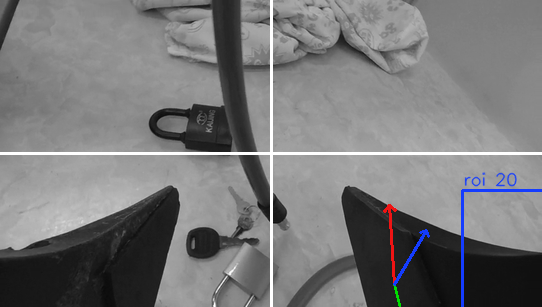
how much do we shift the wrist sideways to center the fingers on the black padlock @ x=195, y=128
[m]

0.073 meters to the left

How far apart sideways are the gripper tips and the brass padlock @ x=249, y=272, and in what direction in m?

0.014 meters to the left

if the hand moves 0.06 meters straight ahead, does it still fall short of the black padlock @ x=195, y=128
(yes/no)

yes

